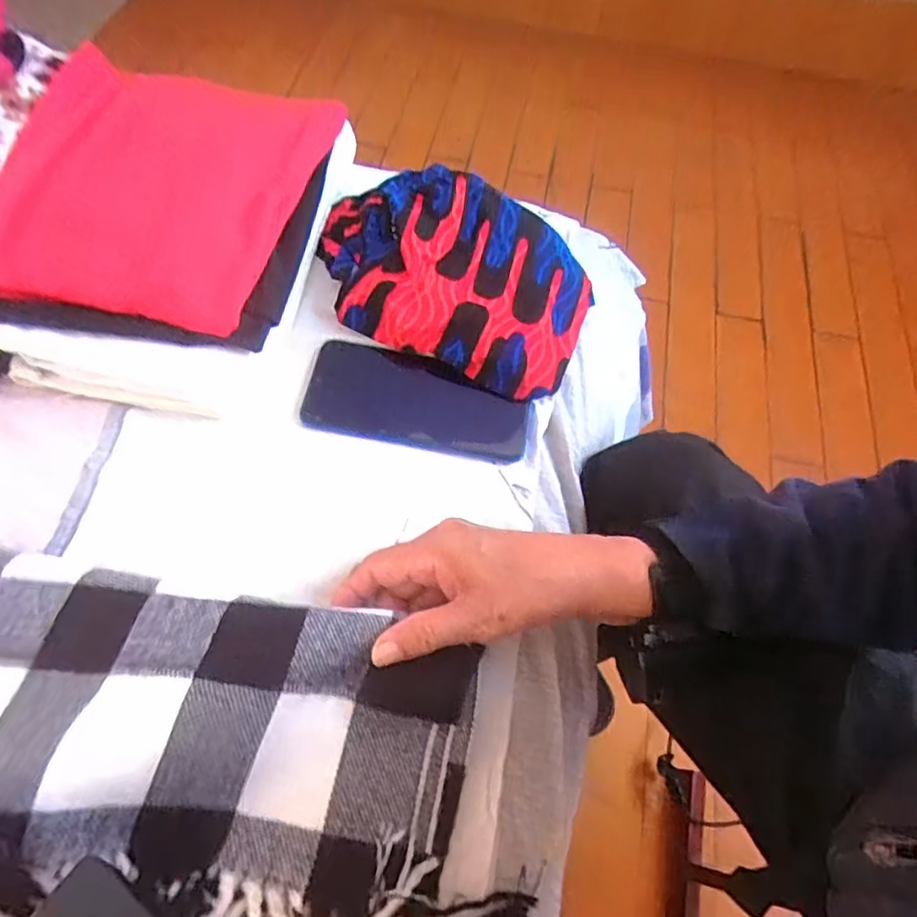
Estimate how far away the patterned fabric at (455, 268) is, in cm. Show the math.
Opposite edges: (327, 217), (581, 329)
Real size across the line of sight: about 22.0 cm
Apparent size = sqrt((581 - 327)^2 + (329 - 217)^2) = 278 px
Focal length: about 630 px
Depth = focal length * real size / apparent size = 630 * 22.0 / 278 = 49.9 cm
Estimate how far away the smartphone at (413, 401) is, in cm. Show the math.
Opposite edges: (308, 381), (527, 421)
Real size across the line of sight: about 16.6 cm
Apparent size = sqrt((527 - 308)^2 + (421 - 381)^2) = 223 px
Depth = focal length * real size / apparent size = 630 * 16.6 / 223 = 46.9 cm
